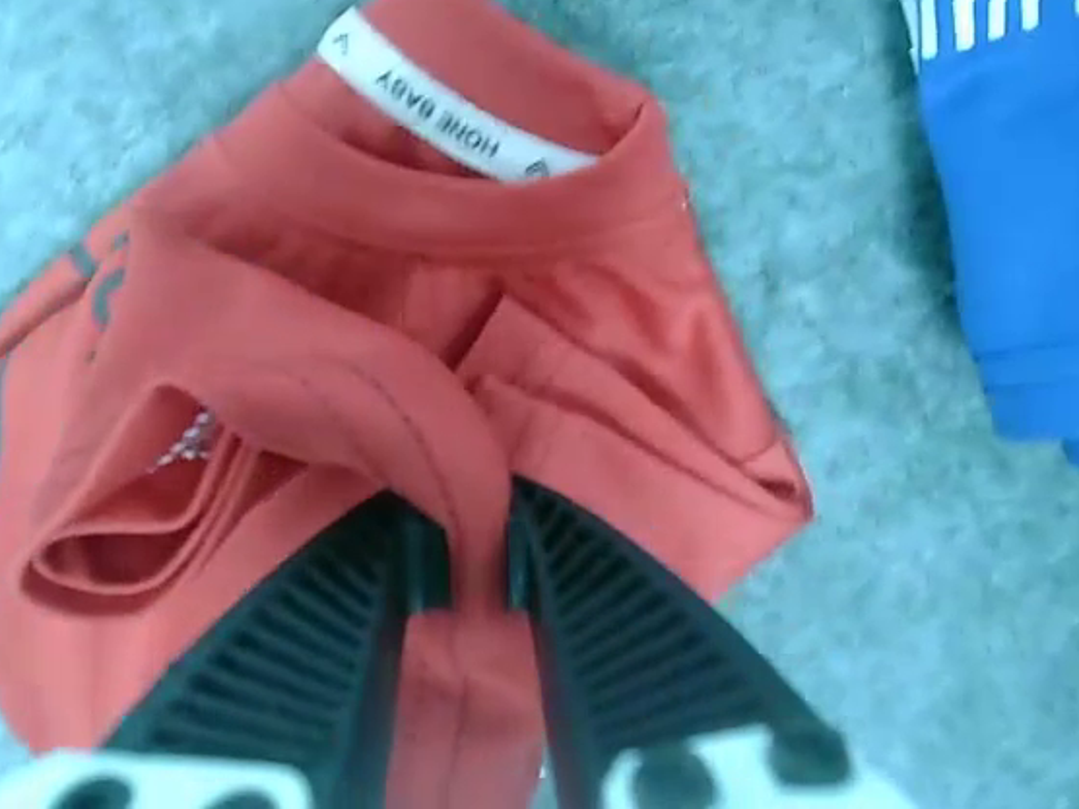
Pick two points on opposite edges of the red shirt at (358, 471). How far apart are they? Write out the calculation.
Physical span ≈ 15.3 cm
Edge pixels: (55, 746), (682, 179)
Span in pixels = √((682 - 55)² + (746 - 179)²) = 845 px
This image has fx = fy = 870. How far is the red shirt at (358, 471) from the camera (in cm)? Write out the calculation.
Depth = focal length · physical span / span in pixels = 870 · 15.3 / 845 = 15.8 cm
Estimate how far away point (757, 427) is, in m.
0.17
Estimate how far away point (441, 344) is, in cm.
17.0
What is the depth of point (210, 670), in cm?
8.9
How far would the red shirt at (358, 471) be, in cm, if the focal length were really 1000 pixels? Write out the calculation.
Depth = focal length · physical span / span in pixels = 1000 · 15.3 / 845 = 18.1 cm
